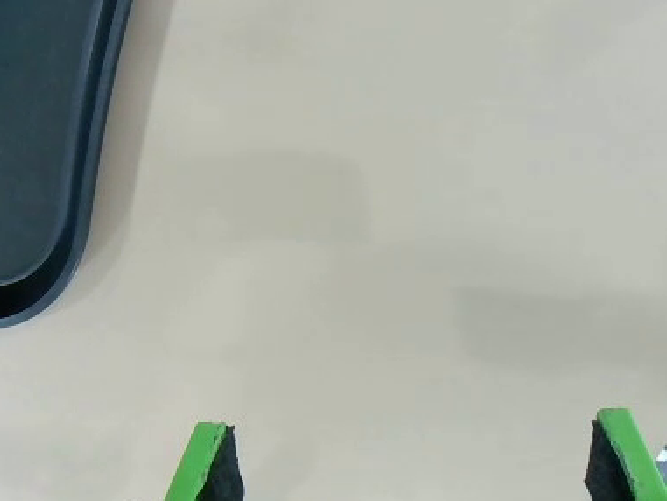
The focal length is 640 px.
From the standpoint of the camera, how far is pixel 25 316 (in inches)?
9.66

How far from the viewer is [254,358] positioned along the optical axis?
271 mm

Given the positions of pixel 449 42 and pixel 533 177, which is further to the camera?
pixel 533 177

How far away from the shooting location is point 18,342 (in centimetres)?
26.5

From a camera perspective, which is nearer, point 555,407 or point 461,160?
point 461,160

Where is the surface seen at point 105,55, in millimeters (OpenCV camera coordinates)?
(-83, -69, 211)

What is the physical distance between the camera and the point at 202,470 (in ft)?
0.381

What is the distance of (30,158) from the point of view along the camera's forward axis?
23.3 cm

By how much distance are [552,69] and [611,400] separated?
0.165 metres

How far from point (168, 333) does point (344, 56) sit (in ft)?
0.443

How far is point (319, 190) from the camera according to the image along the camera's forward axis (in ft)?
0.804

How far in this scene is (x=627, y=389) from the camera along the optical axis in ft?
0.936

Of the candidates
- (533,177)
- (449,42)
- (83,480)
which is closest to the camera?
(449,42)

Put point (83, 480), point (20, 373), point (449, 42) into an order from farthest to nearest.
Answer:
point (83, 480) > point (20, 373) > point (449, 42)

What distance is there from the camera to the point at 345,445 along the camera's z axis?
0.290 metres

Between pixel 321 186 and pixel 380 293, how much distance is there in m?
0.052

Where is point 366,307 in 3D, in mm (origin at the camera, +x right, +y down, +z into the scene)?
(14, 24, 264)

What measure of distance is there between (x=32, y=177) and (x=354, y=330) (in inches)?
5.84

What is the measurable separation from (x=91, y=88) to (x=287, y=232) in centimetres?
9.5

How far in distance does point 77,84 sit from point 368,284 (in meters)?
0.141

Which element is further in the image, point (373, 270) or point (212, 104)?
point (373, 270)

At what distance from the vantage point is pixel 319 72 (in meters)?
0.229

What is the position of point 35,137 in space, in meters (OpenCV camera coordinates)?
(-0.118, -0.044, 0.230)
